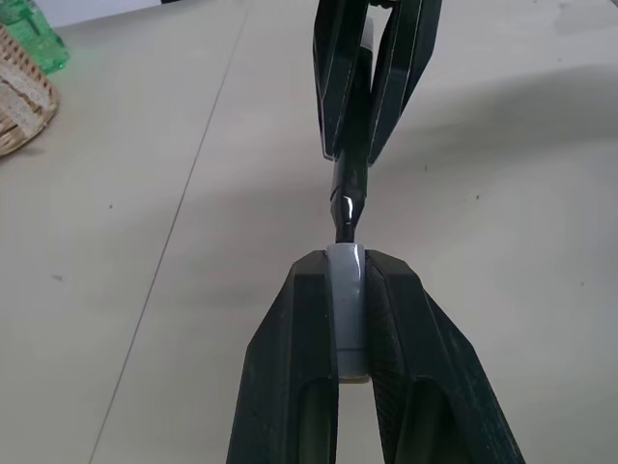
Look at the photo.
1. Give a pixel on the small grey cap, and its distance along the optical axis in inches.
<347, 304>, 3.3 in
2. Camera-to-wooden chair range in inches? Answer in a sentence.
The camera can't see the wooden chair from here.
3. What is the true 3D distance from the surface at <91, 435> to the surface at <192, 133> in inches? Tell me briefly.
Roughly 10.3 in.
